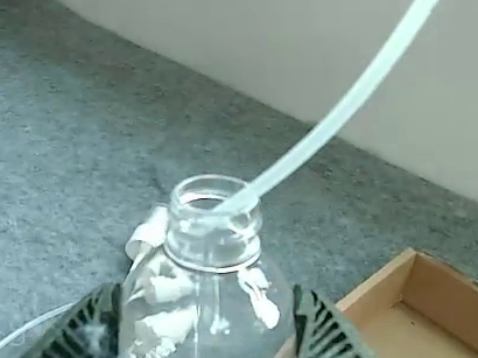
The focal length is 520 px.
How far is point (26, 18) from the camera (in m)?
0.641
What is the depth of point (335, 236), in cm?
38.9
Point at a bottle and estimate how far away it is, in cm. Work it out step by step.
Pixel: (206, 317)
Opposite edges: (120, 326), (294, 326)
Apparent span = 294 - 120 = 174 px
Physical span ~ 3.7 cm
Depth = focal length * physical span / apparent span = 520 * 3.7 / 174 = 11.1 cm
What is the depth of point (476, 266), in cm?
38.5
